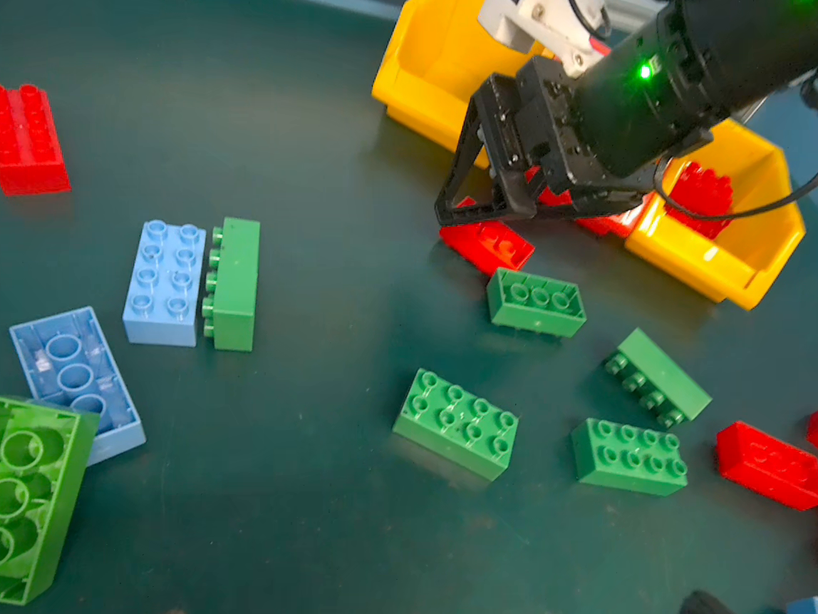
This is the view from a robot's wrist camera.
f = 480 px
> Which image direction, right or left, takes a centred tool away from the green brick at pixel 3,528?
Right.
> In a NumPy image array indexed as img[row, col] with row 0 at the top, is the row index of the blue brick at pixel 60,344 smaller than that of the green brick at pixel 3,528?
Yes.
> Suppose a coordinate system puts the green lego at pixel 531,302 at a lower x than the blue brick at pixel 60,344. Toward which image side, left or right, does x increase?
Left.
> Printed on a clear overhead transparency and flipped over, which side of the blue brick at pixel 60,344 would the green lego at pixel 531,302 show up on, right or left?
Left.
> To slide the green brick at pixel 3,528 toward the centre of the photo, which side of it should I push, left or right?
Left.
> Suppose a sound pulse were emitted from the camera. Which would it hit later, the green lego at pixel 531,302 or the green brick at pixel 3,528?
The green lego.
